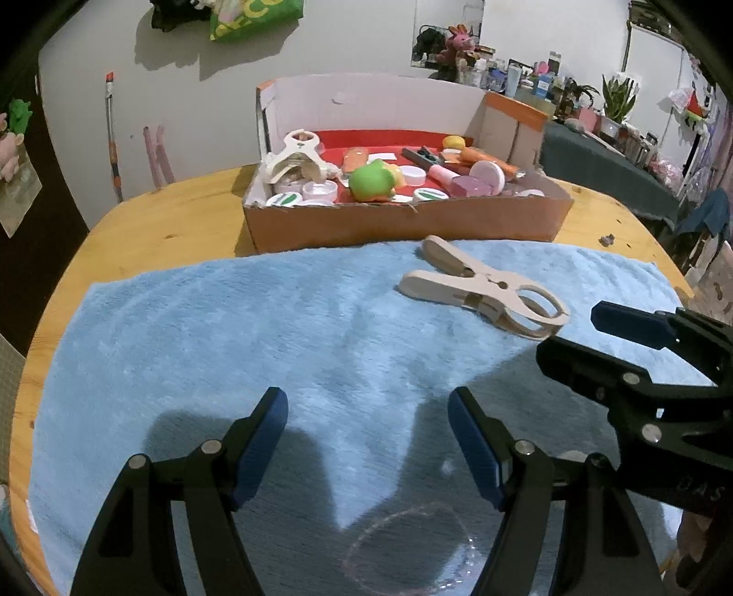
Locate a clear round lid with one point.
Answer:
[408, 550]

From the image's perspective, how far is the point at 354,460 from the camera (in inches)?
4.59

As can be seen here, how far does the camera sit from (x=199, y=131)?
81.0 cm

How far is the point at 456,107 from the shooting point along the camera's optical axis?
0.922 feet

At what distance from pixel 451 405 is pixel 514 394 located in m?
0.05

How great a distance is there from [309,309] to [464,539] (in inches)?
5.91

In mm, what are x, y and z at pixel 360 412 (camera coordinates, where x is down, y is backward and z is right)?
(45, -131, -3)

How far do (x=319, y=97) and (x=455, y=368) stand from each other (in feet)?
1.07

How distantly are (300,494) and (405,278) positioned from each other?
0.13 m

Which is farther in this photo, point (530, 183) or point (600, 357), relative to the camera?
point (530, 183)

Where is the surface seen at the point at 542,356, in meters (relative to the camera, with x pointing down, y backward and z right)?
(0.016, -0.102, 0.074)

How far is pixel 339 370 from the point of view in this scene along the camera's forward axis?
143mm

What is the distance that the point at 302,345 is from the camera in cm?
15.1

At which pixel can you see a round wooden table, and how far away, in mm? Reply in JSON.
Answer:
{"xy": [174, 225], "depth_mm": 233}

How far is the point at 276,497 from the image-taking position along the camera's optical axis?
10.3 cm

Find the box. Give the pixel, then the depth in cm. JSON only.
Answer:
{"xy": [403, 225], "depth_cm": 18.6}

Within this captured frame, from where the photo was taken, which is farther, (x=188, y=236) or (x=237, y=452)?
(x=188, y=236)

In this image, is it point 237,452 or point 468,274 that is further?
point 468,274

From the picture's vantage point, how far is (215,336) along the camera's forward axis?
0.15 m

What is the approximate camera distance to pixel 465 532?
9.6cm
